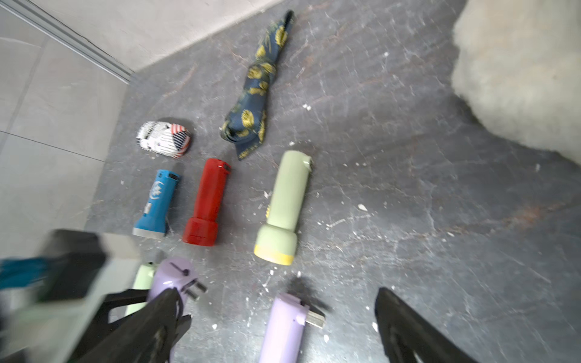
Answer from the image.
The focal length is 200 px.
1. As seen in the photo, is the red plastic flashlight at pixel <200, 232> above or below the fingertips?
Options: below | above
above
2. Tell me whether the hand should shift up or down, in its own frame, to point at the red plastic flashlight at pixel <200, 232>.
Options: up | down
down
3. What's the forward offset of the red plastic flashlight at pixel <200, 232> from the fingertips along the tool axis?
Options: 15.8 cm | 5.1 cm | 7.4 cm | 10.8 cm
15.8 cm
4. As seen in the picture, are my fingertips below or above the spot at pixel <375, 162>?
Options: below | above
below
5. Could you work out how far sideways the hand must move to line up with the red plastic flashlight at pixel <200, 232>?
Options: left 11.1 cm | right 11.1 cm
left 11.1 cm
